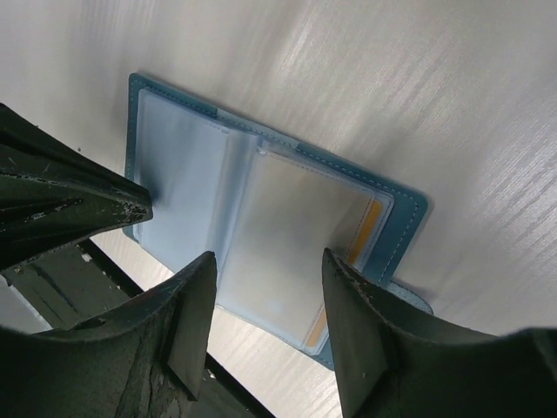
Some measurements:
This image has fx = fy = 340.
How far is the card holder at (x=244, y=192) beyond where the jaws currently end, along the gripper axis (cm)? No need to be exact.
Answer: I'd say 3 cm.
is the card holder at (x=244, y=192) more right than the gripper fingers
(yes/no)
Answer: no
